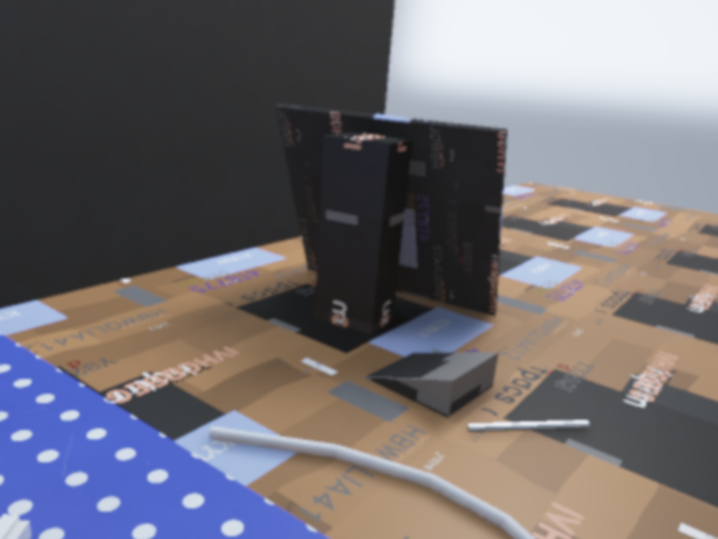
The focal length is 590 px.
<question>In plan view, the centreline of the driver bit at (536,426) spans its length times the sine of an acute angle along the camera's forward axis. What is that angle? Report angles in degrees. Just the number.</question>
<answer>10</answer>
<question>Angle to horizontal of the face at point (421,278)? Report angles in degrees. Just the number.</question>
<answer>68</answer>
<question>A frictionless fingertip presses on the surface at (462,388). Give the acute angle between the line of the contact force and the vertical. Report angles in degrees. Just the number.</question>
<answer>90</answer>
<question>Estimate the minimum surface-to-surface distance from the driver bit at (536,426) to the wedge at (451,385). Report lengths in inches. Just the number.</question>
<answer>0.5</answer>
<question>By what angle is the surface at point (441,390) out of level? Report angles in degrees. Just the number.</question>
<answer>90</answer>
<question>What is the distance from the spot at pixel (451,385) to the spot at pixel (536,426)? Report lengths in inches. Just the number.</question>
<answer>1.9</answer>
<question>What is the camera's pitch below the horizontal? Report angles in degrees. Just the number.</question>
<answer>18</answer>
